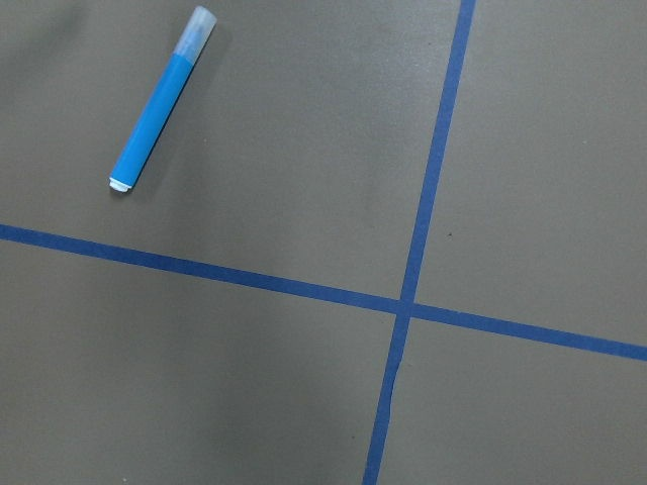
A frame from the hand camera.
The distance between the lens and point 571,156 is 32.6 centimetres.
The segment joining point 201,465 and point 449,132 has a length of 28.7 centimetres.
The estimated depth of point 160,274 from the camera is 32.0 centimetres.
